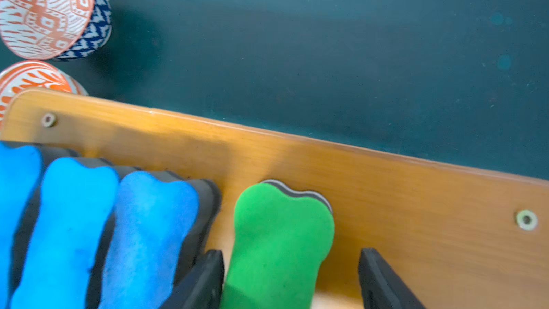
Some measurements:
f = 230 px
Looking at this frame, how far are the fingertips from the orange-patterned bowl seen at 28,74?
About 34.4 centimetres.
